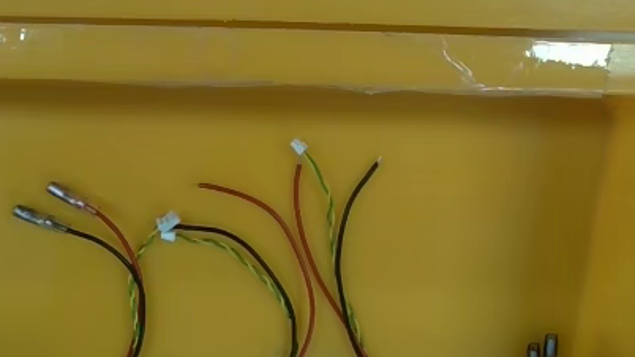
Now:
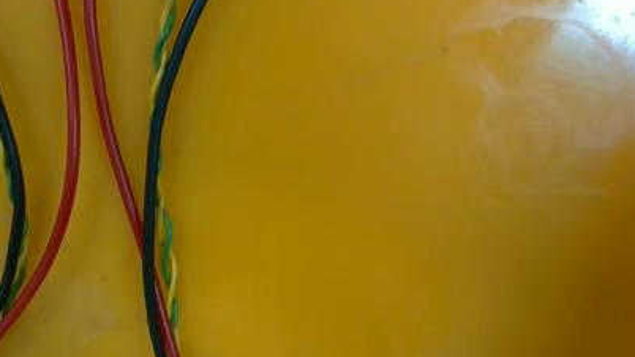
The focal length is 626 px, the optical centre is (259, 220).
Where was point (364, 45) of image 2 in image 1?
[408, 221]
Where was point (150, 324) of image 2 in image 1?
[354, 349]
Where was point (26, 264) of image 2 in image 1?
[299, 340]
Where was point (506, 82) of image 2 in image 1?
[466, 217]
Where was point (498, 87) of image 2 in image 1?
[464, 220]
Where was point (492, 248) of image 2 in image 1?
[482, 279]
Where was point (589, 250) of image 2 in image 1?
[522, 268]
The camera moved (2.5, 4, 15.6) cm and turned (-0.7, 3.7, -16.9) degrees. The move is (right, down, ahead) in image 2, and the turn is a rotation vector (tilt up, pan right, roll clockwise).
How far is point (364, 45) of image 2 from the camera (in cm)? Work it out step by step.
Match in image 1: (408, 221)
Lens distortion: small
Corrected for the turn = (408, 221) rotated by (0.7, -3.7, 16.9) degrees = (361, 250)
Shift in y = 250 - 45 = 205 px
Pixels from centre = 250 - 220 = 30 px
Depth = (focal length · move down - pixels from centre · move ahead) / shift = (626 · 4 - 30 · 15.6) / 205 = (2504 - 468) / 205 = 2036 / 205 = 9.9 cm
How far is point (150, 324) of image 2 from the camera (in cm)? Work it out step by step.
Match in image 1: (354, 349)
Lens distortion: small
Corrected for the turn = (354, 349) rotated by (0.7, -3.7, 16.9) degrees = (273, 356)
Shift in x = 273 - 150 = 123 px
Pixels from centre = 273 - 259 = 14 px
Depth = (focal length · move right - pixels from centre · move ahead) / shift = (626 · 2.5 - 14 · 15.6) / 123 = (1565 - 218.4) / 123 = 1346.6 / 123 = 10.9 cm
